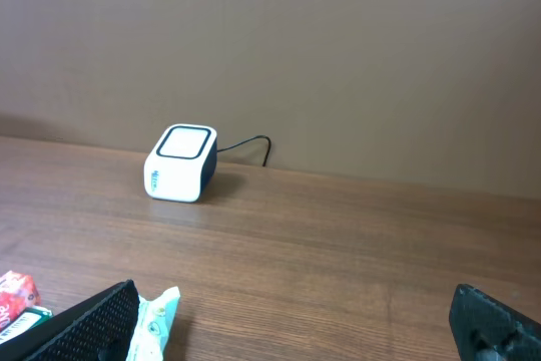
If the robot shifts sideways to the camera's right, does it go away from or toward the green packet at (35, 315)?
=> away from
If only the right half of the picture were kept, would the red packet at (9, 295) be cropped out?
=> yes
